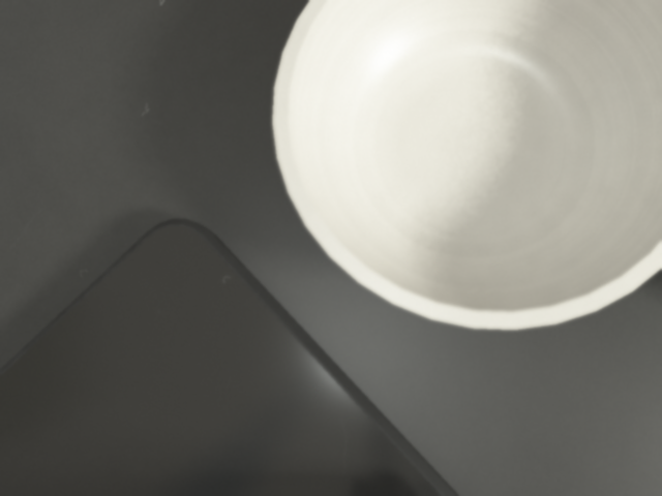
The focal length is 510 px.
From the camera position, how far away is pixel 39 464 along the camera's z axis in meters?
0.107

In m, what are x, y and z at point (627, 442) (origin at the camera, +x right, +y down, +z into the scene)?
(0.063, 0.041, 0.108)

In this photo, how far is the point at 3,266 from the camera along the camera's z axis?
0.402 feet

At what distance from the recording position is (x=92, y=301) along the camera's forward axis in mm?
111

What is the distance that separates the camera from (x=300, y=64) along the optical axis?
10.0cm

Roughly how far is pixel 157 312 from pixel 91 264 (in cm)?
2.5

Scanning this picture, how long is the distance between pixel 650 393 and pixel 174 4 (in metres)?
0.144

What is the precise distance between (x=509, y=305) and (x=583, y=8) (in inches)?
2.57

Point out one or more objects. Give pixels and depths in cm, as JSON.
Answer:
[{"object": "bowl", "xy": [479, 151], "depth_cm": 11.4}]

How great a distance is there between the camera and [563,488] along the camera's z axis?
0.107 metres

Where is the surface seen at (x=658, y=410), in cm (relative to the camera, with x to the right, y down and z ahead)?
(7.0, 3.5, 10.8)

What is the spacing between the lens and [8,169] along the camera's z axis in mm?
126

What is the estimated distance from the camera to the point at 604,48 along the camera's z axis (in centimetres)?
10.7

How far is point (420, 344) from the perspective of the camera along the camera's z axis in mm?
113

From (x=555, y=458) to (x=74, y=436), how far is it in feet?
0.335
